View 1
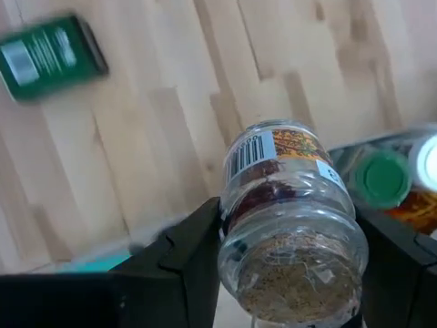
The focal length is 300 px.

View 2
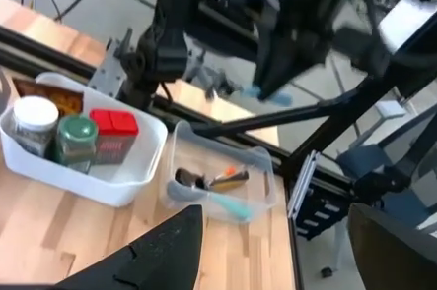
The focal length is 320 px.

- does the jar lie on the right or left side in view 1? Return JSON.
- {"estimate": "right"}
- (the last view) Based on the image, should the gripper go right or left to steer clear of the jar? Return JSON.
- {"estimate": "right"}
